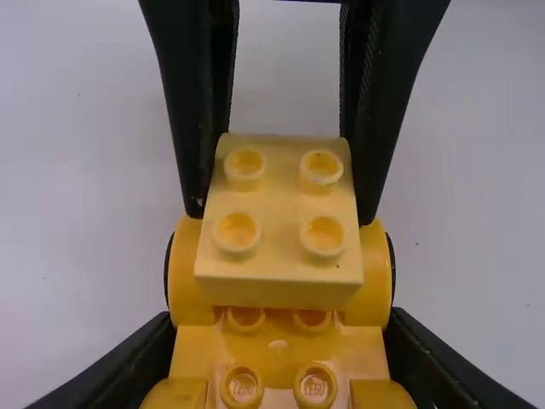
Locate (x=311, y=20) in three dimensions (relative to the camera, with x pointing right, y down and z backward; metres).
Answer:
(0.022, -0.131, -0.231)

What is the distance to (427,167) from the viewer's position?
5.72 inches

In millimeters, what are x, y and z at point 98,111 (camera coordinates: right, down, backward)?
(-94, -50, -170)

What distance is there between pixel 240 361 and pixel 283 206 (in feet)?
0.120

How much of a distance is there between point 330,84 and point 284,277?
14.7 cm

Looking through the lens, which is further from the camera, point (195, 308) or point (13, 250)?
point (13, 250)

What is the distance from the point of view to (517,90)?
180 mm

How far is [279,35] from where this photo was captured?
0.218 meters

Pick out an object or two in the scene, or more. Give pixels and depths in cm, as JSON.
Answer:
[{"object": "pale yellow block", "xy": [277, 225], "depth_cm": 7.0}]

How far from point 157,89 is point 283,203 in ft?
0.472

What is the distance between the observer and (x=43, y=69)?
0.195m

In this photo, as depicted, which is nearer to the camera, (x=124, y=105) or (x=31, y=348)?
(x=31, y=348)

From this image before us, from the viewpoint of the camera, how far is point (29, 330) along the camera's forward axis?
103mm

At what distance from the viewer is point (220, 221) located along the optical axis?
0.068 meters

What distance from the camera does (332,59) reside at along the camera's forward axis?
0.200 metres

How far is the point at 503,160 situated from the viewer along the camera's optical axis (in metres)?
0.148

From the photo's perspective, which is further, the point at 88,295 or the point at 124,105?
the point at 124,105
